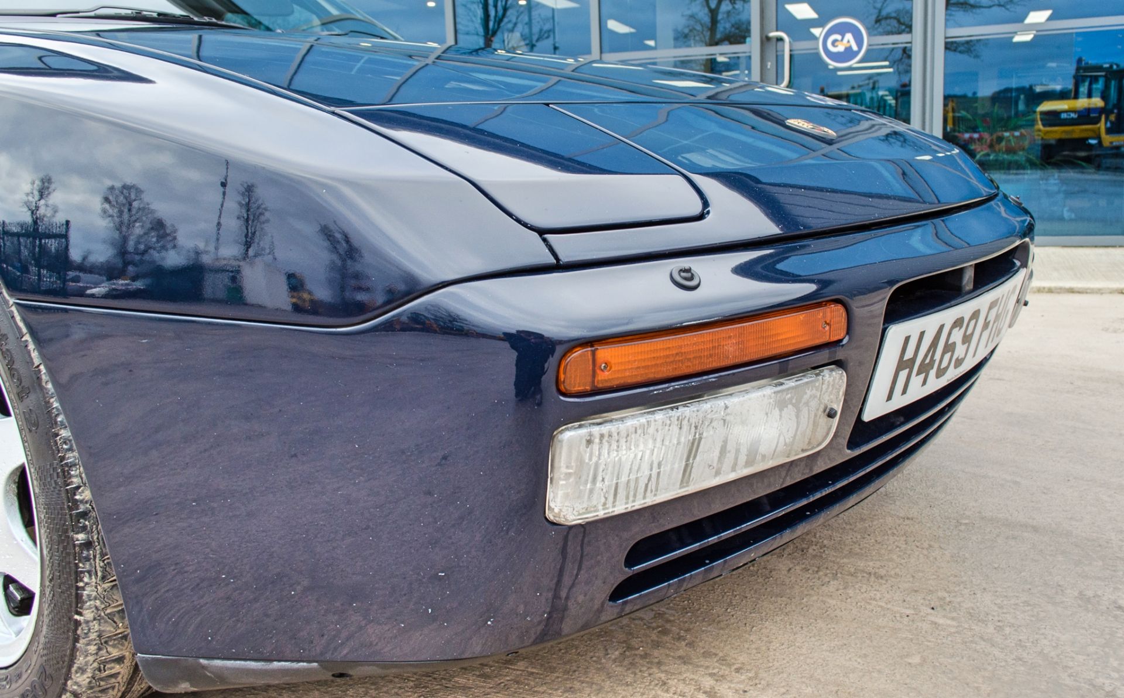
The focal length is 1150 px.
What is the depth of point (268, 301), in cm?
118.6
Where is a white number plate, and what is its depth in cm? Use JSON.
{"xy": [939, 348], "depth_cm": 151.0}
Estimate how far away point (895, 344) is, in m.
1.413
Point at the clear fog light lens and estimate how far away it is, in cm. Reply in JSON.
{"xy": [688, 445], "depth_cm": 122.5}
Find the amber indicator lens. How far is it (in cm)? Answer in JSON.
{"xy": [698, 348], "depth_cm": 121.3}
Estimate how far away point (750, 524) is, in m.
1.354
